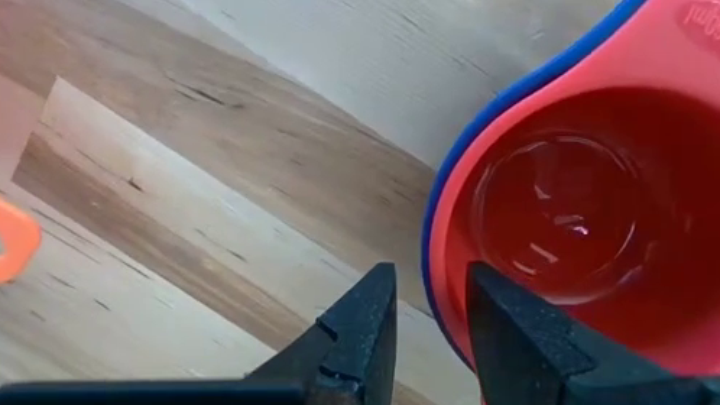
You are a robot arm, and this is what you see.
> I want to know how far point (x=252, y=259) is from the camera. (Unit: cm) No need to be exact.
Approximately 17 centimeters.
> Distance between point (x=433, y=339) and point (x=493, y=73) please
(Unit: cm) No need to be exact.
Approximately 9 centimeters.
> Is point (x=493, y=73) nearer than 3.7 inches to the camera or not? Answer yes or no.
No.
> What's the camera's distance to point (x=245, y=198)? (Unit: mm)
Approximately 166 millimeters.
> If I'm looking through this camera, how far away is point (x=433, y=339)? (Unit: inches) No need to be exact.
Approximately 7 inches.
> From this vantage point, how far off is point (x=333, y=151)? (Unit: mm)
Approximately 158 millimeters.
